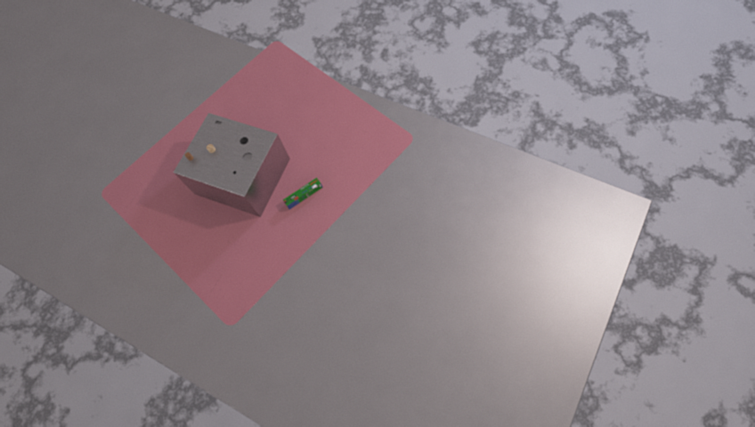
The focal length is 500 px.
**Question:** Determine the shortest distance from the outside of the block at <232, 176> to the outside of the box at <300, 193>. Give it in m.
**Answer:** 0.03

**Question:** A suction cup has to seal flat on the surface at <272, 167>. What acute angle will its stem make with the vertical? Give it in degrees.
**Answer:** 90

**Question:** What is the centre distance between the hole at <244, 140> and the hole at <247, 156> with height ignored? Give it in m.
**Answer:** 0.03

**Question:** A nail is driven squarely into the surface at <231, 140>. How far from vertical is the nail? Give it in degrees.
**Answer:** 0

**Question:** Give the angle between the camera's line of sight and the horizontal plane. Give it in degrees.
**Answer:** 66

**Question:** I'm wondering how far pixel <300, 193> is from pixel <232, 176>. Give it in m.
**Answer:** 0.11

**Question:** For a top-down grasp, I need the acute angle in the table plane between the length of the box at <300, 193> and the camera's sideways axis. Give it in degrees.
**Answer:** 35

